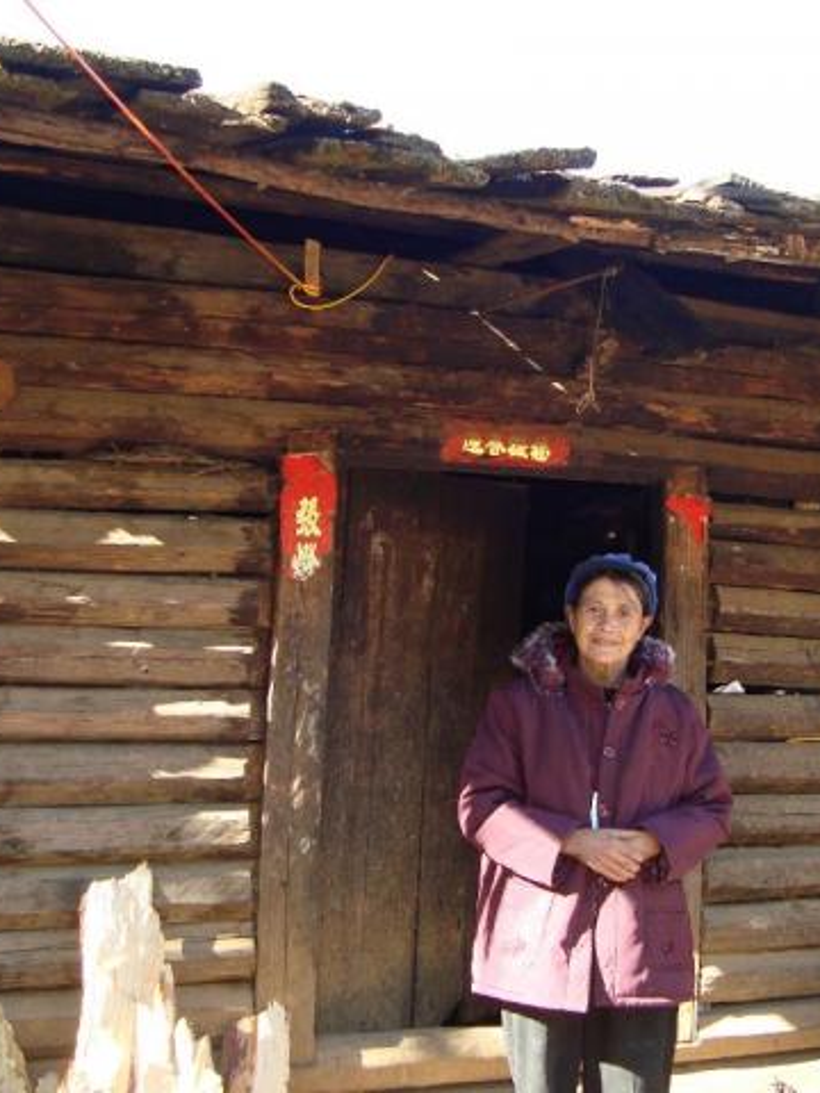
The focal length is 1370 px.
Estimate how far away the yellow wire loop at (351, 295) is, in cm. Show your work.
Opposite edges: (286, 294), (392, 262)
Real size ≈ 36.7 cm
Apparent size = √((392 − 286)² + (294 − 262)²) = 111 px
Distance = focal length × real size ÷ apparent size = 1370 × 36.7 ÷ 111 = 453.0 cm
